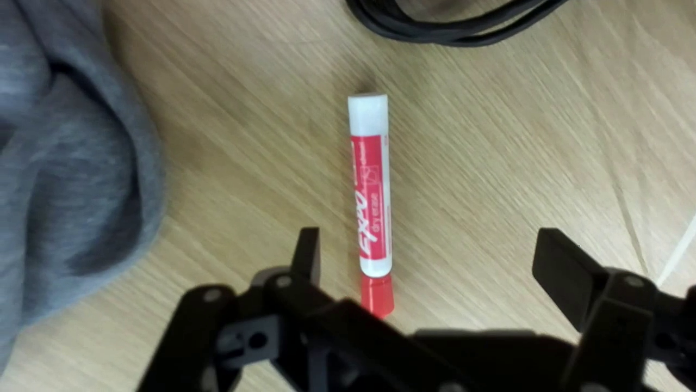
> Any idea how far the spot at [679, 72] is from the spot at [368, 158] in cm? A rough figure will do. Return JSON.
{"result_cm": 17}
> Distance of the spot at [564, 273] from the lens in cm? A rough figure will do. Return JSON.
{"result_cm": 14}
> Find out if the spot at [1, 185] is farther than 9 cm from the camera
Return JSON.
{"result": true}
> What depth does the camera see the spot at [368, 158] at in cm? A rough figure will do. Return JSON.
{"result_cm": 18}
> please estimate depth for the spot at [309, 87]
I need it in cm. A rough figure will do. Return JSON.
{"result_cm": 19}
